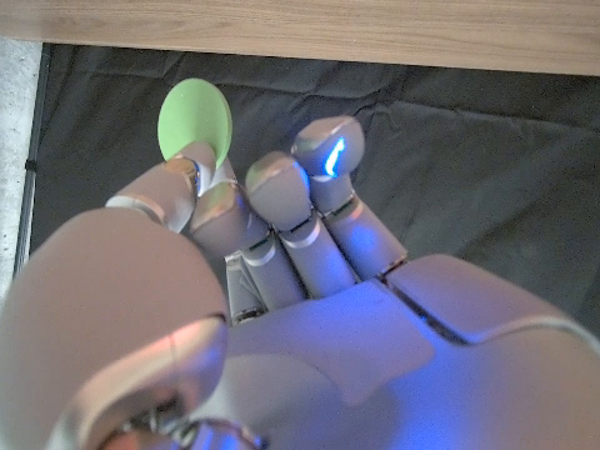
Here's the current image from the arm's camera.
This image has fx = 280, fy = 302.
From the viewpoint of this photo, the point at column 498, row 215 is 52.1cm away.
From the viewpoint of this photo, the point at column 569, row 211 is 51.3cm away.
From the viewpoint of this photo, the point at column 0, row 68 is 54.1cm away.
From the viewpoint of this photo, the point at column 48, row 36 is 51.3cm away.
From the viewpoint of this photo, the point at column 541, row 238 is 52.1cm away.
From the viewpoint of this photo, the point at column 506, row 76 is 49.3cm away.
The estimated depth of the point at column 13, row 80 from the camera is 56.5cm.
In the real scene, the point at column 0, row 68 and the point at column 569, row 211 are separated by 114.3cm, point to point.
